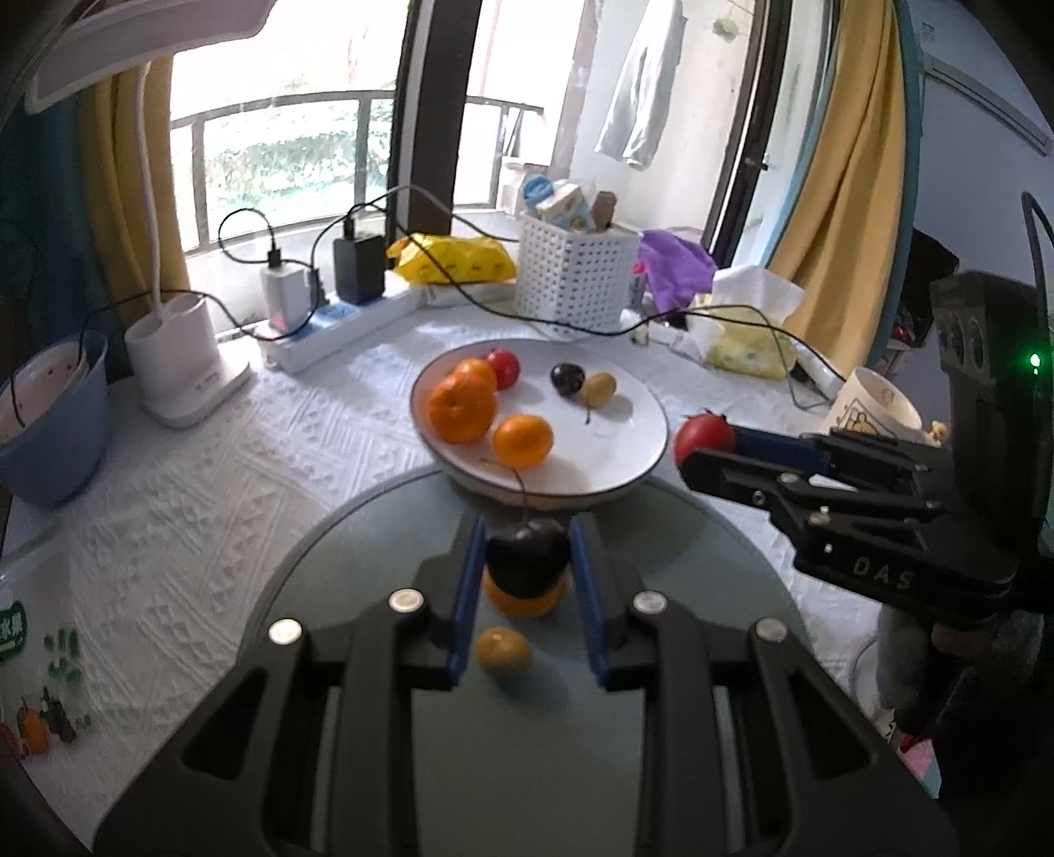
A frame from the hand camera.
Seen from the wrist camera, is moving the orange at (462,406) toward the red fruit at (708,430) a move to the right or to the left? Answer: Right.
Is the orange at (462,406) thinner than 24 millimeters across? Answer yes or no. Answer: No.
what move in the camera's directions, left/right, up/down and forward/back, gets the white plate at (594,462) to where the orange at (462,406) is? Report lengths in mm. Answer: Left: 85 millimeters / up: 36 millimeters / back: 23 millimeters.
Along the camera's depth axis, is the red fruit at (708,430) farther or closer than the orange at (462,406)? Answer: Closer.
